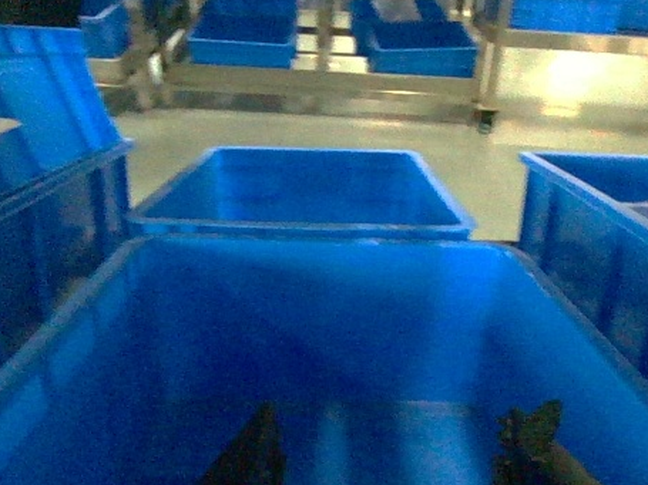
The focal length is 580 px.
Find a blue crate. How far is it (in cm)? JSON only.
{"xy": [257, 192], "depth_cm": 90.5}
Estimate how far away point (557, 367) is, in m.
0.37
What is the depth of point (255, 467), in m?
0.08
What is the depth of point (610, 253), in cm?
61.2
